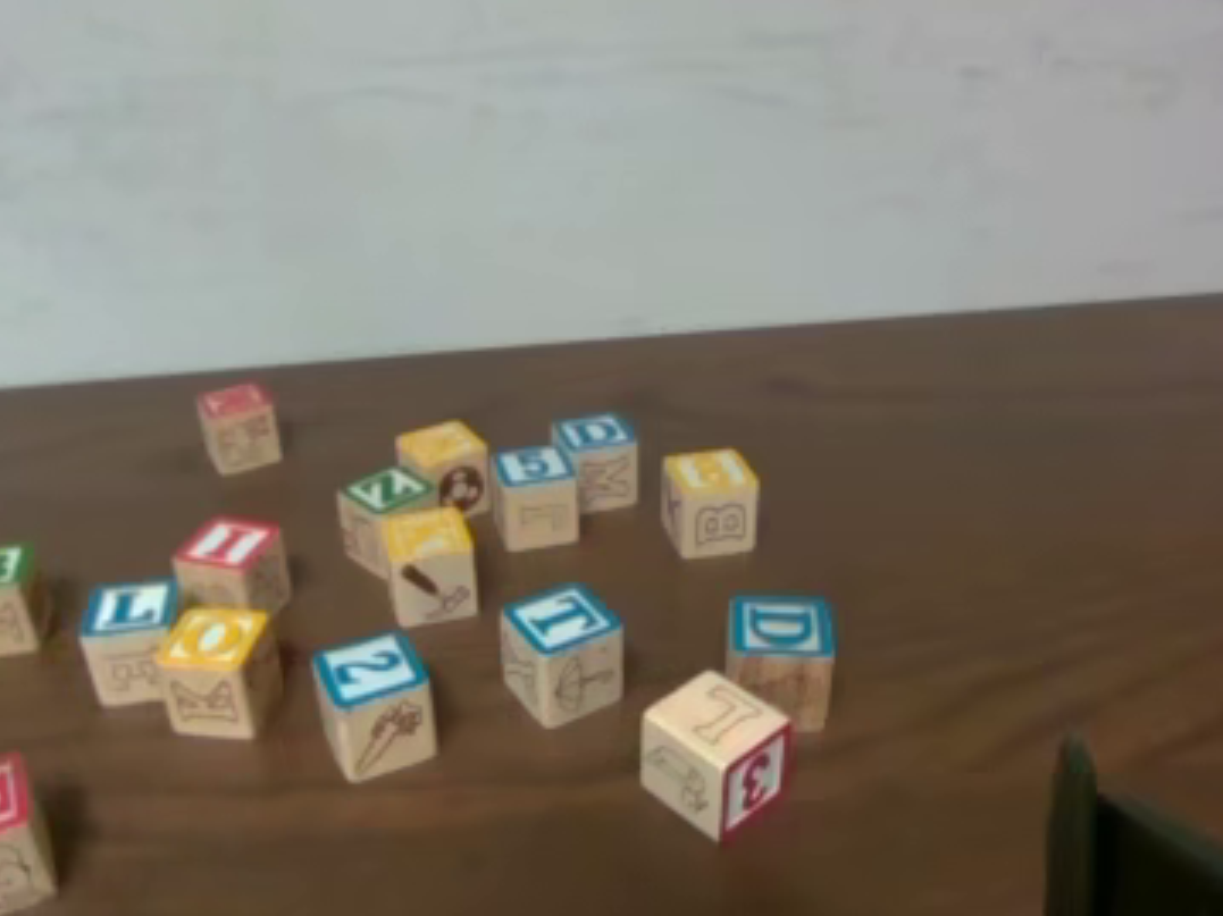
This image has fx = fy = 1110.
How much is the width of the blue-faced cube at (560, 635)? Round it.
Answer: 4 centimeters.
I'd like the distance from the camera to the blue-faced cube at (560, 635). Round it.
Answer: 35 centimeters.
